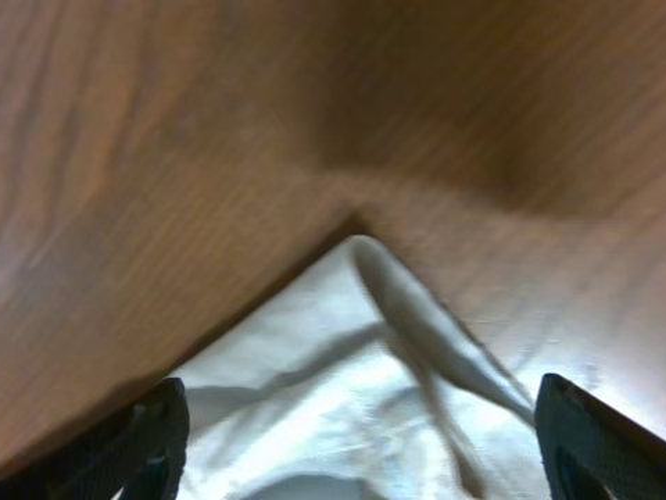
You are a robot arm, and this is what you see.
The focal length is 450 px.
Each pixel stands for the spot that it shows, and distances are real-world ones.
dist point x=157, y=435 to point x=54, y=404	0.177 m
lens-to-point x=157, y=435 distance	0.083 m
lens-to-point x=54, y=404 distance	0.222 m
